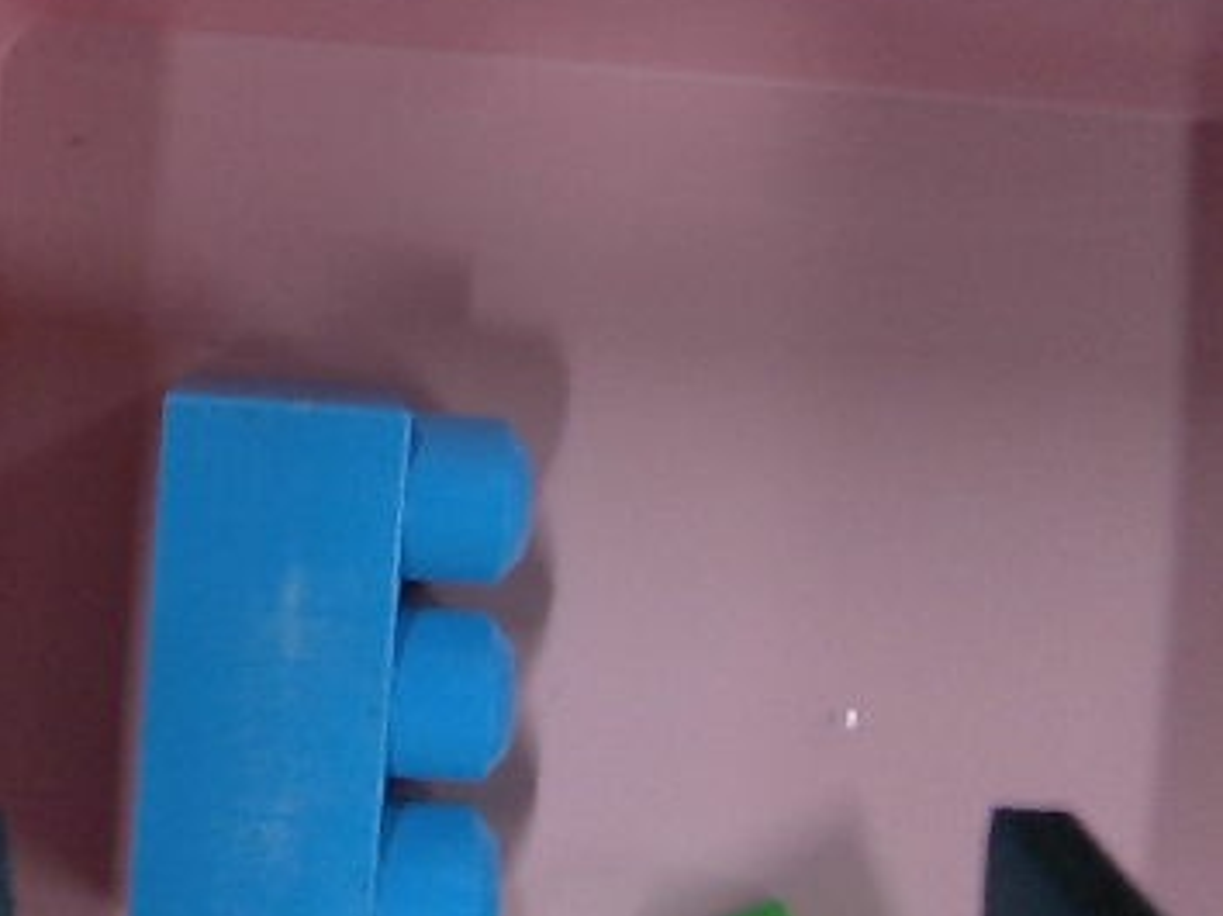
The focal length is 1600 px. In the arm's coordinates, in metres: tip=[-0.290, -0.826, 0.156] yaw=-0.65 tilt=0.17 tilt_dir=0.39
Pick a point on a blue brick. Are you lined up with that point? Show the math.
Blue brick: at (302, 686)
Going straight down, the gripper lands at: (409, 617)
Offset right in the picture ≈ -0.019 m
Offset up in the picture ≈ -0.010 m
Picture right, in the arm's axes = (cos(yaw), sin(yaw)) = (cos(-0.65), sin(-0.65)) = (0.796, -0.605)
Picture up, in the arm's axes = (-sin(yaw), cos(yaw)) = (0.605, 0.796)
Move = offset right × picture right + offset up × picture up = -0.019 × (0.796, -0.605) + (-0.010) × (0.605, 0.796) = (-0.021, 0.004) m
New position = tip + move = (-0.290, -0.826) + (-0.021, 0.004) = (-0.311, -0.822) m
Distance to move = √((-0.021)² + 0.004²) = 0.021 m
Lined up (within 0.02 m)? 0.021 ≥ 0.02, so no
